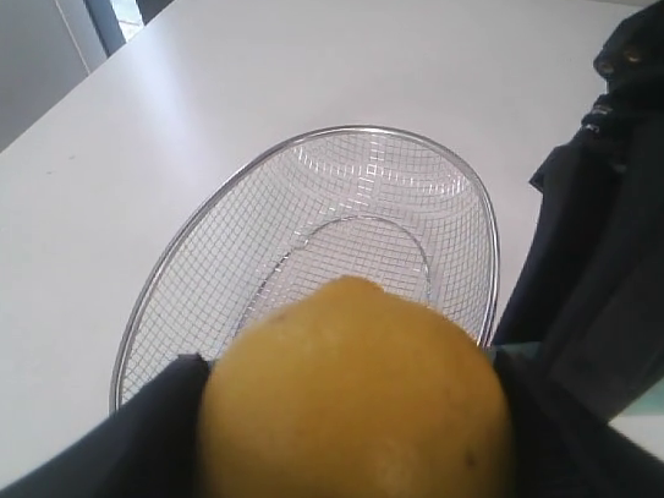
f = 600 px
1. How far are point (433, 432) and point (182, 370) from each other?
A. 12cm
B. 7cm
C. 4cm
C. 4cm
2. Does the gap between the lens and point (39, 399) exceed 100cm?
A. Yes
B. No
B. No
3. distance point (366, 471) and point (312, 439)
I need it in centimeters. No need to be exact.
1cm.
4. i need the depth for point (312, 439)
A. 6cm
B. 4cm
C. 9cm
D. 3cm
C. 9cm
